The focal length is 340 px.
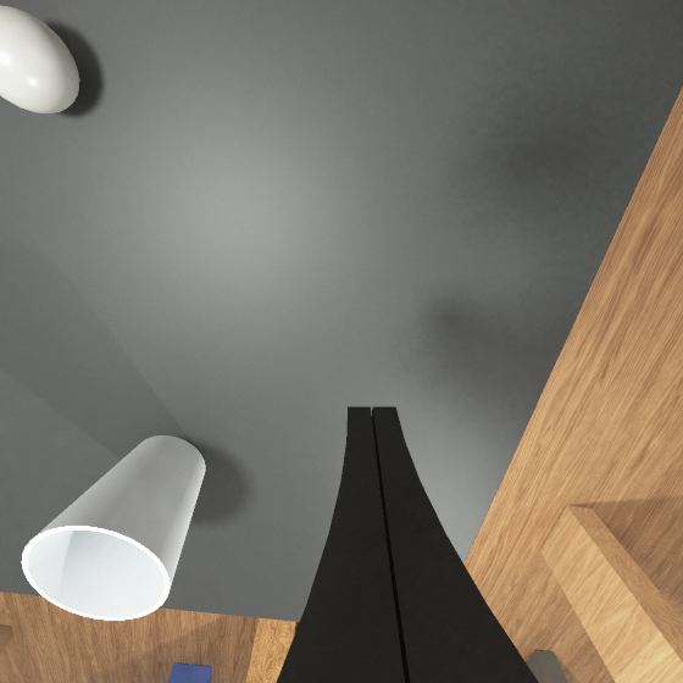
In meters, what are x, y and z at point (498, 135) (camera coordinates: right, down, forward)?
(0.089, -0.116, 0.194)

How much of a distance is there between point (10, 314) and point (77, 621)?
1.899 metres

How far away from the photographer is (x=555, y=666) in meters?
1.467

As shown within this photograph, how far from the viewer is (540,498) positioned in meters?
1.174

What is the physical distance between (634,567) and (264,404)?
1.320 m

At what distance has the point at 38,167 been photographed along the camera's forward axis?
7.84 inches

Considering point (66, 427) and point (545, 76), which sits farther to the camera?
point (66, 427)

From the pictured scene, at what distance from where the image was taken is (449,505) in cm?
30.2

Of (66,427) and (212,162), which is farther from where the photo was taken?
(66,427)

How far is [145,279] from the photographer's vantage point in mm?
224

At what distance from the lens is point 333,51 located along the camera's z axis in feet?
0.587

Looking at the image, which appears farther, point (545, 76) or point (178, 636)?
point (178, 636)

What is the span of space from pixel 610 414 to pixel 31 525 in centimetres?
132.3

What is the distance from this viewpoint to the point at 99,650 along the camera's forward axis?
1510 millimetres

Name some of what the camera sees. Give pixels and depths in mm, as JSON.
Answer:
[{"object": "ball", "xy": [34, 65], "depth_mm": 153}, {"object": "cup", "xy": [128, 511], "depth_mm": 198}]

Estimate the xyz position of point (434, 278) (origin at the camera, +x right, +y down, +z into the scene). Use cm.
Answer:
(6.1, -4.1, 22.5)

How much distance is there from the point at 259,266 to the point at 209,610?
14.41 inches

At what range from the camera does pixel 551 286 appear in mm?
227
